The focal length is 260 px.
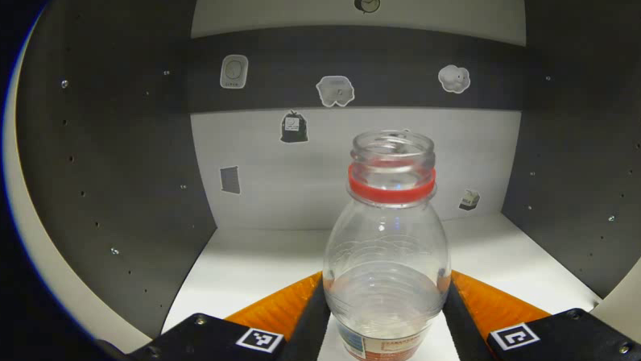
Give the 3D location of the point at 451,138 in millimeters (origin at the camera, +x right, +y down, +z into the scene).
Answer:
(177, -64, 313)

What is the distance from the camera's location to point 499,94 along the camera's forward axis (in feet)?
0.91

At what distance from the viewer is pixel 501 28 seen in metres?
0.23

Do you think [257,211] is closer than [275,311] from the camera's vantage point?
No

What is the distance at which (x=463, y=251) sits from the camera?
302 millimetres

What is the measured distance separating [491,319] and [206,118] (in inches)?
14.26

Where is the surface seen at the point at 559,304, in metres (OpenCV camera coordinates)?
(0.244, 0.179, 0.161)

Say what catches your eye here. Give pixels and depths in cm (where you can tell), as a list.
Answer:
- clear bottle (388,234)
- white shelf (250,259): 32.5 cm

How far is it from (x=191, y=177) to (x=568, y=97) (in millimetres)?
510

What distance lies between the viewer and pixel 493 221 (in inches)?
13.86

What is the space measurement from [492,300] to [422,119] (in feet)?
0.89

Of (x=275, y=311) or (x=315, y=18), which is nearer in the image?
(x=275, y=311)

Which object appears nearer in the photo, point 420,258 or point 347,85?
point 420,258

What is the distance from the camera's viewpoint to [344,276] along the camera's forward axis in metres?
0.10

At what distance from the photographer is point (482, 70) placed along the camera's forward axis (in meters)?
0.27

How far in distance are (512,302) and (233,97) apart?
34.6cm

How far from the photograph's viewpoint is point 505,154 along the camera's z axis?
32.1 centimetres

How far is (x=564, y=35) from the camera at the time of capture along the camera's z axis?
0.16 metres
